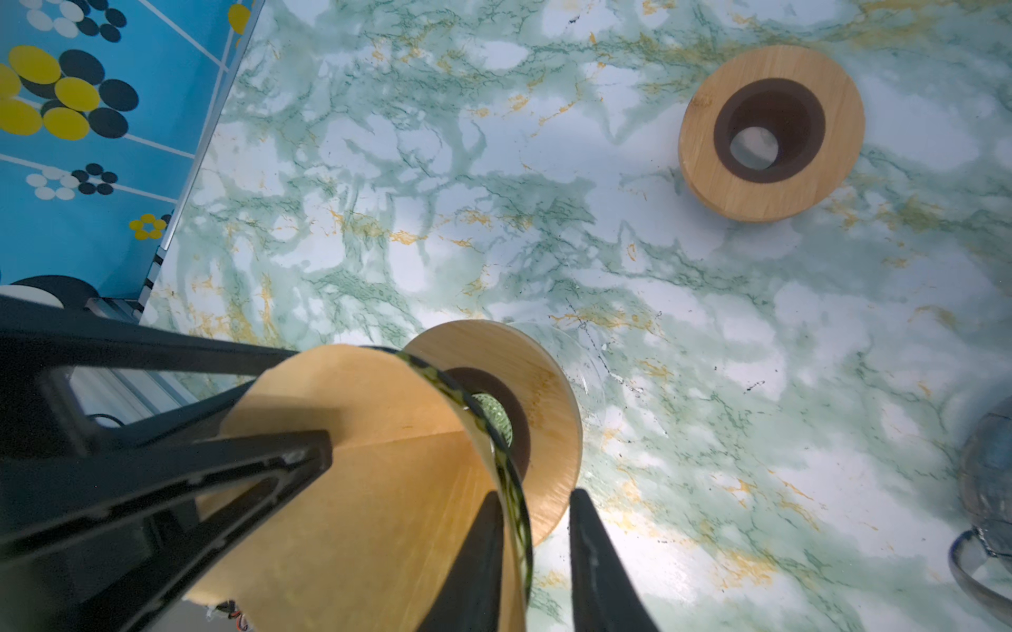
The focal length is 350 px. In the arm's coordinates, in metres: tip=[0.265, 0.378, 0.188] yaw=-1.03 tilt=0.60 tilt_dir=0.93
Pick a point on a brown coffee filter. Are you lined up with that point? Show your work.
Brown coffee filter: at (785, 90)
Where the gripper would land if lowered vertically: (532, 507)
Offset right in the image ≈ 0.122 m
Offset up in the image ≈ 0.182 m
Image right, in the arm's axes = (cos(yaw), sin(yaw)) = (cos(-1.03), sin(-1.03)) = (0.515, -0.857)
Image up, in the arm's axes = (-sin(yaw), cos(yaw)) = (0.857, 0.515)
Move = offset right × image right + offset up × image up = 0.122 × (0.515, -0.857) + 0.182 × (0.857, 0.515) = (0.219, -0.011) m
Goal = tip + move = (0.265, 0.378) + (0.219, -0.011) = (0.484, 0.367) m
Length of the move = √(0.219² + (-0.011)²) = 0.219 m
Lined up (within 0.02 m)? 0.219 ≥ 0.02, so no
